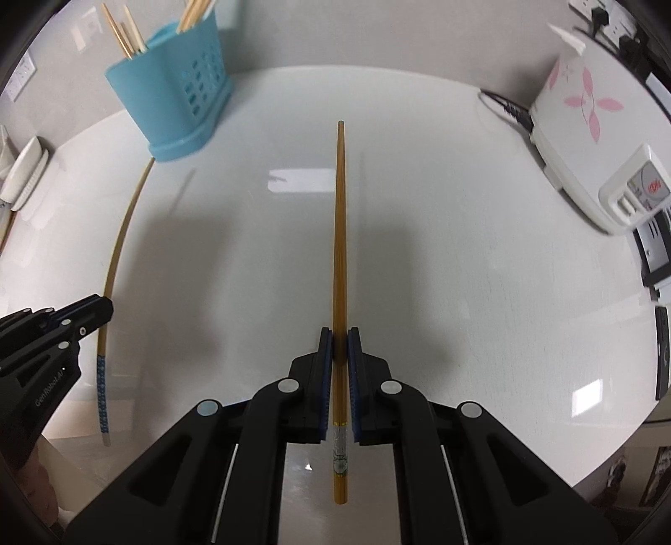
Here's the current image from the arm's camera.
Prompt: Find which of the spot at <296, 440> and the spot at <533, 224> lies farther from the camera.
(A) the spot at <533, 224> (B) the spot at <296, 440>
Response: A

Prompt: From this vantage point, how far off is the spot at <344, 419>?
(A) 11.3 cm (B) 27.2 cm (C) 17.6 cm (D) 42.2 cm
Response: A

Prompt: Please determine how far apart the spot at <533, 224> and the spot at <424, 87> are.
(A) 23.3 cm (B) 10.0 cm (C) 15.3 cm
Response: A

Prompt: How far away does the spot at <417, 255> sit from the point where this was shot?
(A) 37.8 cm (B) 18.6 cm
Response: B

Prompt: Give me the range from the camera to the spot at <424, 87>.
(A) 84.1 cm (B) 48.2 cm (C) 27.6 cm (D) 146.9 cm
Response: C

